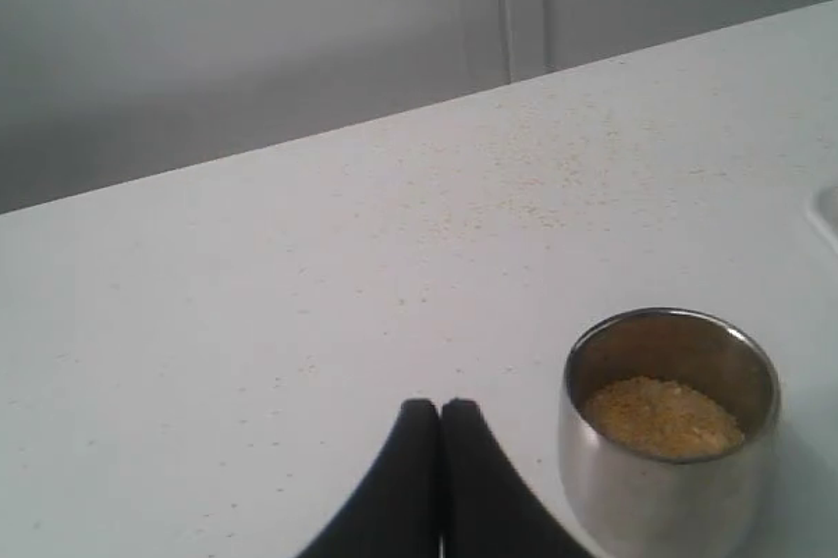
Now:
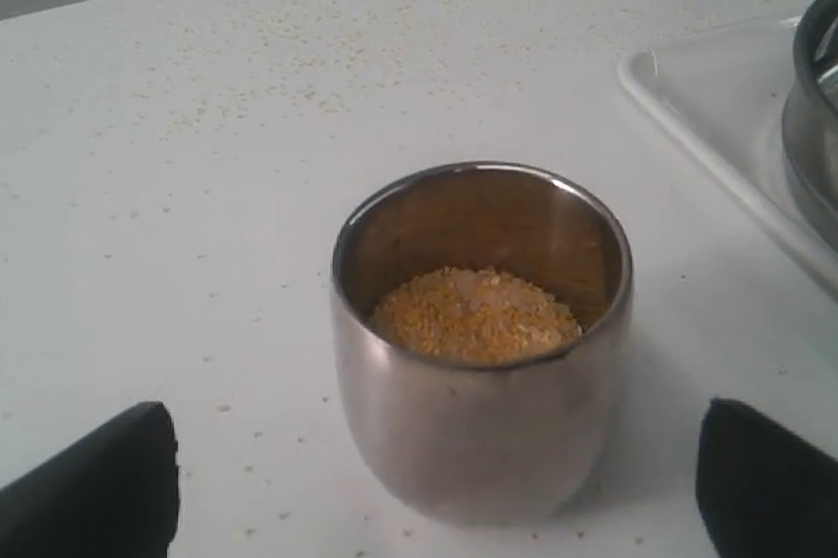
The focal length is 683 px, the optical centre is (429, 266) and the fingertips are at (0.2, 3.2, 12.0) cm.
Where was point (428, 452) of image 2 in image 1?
[621, 511]
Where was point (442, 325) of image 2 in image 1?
[634, 421]
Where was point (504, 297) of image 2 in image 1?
[683, 404]
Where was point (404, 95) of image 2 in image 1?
[608, 214]
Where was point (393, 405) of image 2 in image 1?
[598, 475]
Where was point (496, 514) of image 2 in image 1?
out of view
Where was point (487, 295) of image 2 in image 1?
[671, 402]
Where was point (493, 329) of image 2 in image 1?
[673, 428]
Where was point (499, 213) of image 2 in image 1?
[683, 344]
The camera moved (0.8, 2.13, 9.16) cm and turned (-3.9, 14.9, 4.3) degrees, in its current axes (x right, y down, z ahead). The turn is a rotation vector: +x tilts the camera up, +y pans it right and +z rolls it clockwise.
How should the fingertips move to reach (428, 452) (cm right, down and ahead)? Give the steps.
Match in image 1: (621, 511)
Lens distortion: small, but the shift is too small to rely on once the turn is undone
Estimated depth ≈ 15.8 cm
Right of the camera = (x - centre x) × depth / focal length = (428 - 429) × 15.8 / 683 = 0.0 cm
Down from the camera = (y - centre y) × depth / focal length = (452 - 266) × 15.8 / 683 = 4.3 cm
Offset = (right, down, depth) - fingertips = (0.0, 4.3, 15.8) - (0.2, 3.2, 12.0) = (-0.2, 1.1, 3.8) cm
Between the fingers? no
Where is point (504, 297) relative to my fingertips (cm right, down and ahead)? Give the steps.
Match in image 1: (683, 404)
Lens distortion: small
Without the rotation = (683, 404) rotated by (3.9, -14.9, -4.3) degrees = (500, 338)
Disparity in y = 338 - 297 = 41 px
Pixels from centre = 338 - 266 = 72 px
Depth = (focal length × move down - pixels from centre × move ahead) / disparity = (683 × 2.13 - 72 × 9.16) / 41 = (1454.79 - 659.52) / 41 = 795.27 / 41 = 19.4 cm
Right of the camera = (x - centre x) × depth / focal length = (504 - 429) × 19.4 / 683 = 2.1 cm
Down from the camera = (y - centre y) × depth / focal length = (297 - 266) × 19.4 / 683 = 0.9 cm
Offset = (right, down, depth) - fingertips = (2.1, 0.9, 19.4) - (0.2, 3.2, 12.0) = (1.9, -2.3, 7.4) cm
Between the fingers? no
